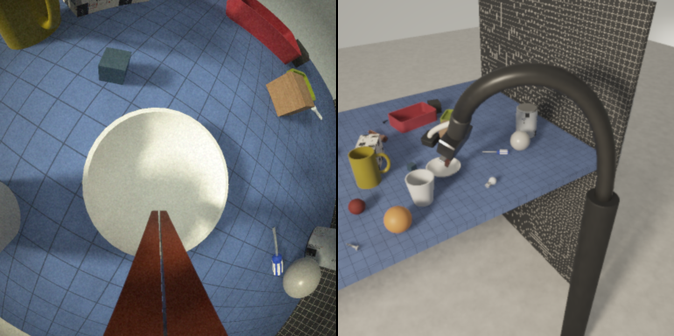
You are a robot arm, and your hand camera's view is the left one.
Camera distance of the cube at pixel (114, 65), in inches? Roughly 4.0 inches
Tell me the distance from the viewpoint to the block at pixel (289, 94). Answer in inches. Roughly 6.3 inches
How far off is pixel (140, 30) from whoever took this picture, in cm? Roughly 13.3 centimetres
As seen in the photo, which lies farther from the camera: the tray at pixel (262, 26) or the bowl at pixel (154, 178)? The tray
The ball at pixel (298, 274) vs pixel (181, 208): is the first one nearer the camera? No
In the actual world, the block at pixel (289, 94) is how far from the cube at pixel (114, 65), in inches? Roughly 8.2 inches
